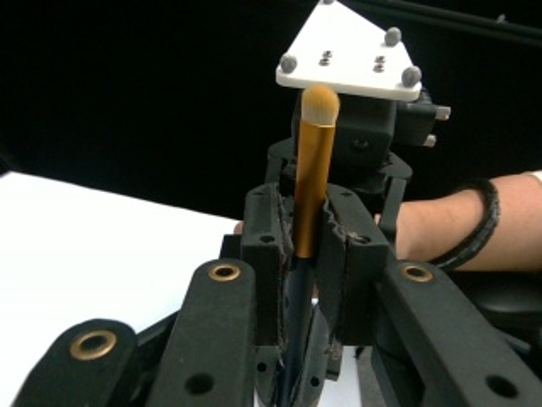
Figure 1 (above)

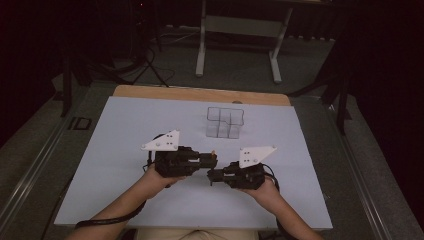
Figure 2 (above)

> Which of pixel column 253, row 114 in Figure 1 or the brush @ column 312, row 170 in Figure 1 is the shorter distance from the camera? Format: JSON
{"answer": "brush @ column 312, row 170 in Figure 1"}
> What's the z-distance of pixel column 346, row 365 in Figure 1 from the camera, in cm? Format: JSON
{"answer_cm": 33.9}
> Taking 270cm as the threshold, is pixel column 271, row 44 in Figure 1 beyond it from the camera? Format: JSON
{"answer": false}
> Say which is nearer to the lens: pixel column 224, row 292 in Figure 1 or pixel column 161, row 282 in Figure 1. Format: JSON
{"answer": "pixel column 224, row 292 in Figure 1"}
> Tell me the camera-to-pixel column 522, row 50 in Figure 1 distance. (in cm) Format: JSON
{"answer_cm": 98.2}
